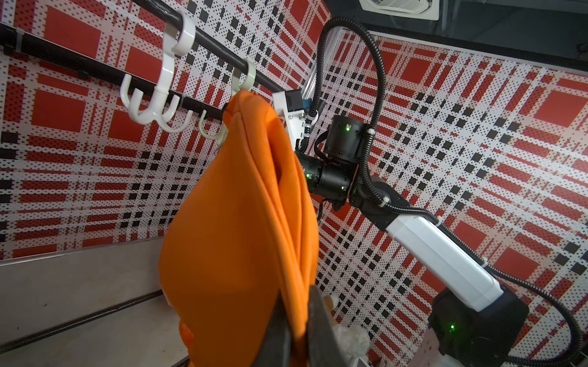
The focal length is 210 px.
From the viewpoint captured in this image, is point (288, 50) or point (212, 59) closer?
point (212, 59)

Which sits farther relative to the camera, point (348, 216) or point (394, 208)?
point (348, 216)

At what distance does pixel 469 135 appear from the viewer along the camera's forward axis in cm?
60.3

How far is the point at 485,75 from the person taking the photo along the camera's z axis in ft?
1.923

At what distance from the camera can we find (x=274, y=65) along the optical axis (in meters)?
0.727

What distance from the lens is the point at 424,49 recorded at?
672 millimetres

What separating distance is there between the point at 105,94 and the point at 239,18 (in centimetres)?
37.8

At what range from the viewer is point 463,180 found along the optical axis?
608 millimetres

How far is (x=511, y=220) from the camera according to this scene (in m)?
0.549

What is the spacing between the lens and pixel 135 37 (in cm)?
44.1

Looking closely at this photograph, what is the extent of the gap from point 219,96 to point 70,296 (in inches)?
22.79

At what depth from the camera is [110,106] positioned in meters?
0.472

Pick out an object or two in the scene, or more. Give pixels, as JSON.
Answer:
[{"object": "bag", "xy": [228, 222]}]

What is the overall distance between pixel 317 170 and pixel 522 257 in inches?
24.76

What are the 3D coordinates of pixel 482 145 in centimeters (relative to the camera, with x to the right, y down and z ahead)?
(52.7, -9.7, 58.6)

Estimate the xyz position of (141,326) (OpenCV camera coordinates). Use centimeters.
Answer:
(-35.4, 30.8, 46.8)

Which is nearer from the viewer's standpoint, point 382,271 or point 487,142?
point 487,142

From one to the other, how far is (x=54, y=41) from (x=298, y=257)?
588 millimetres
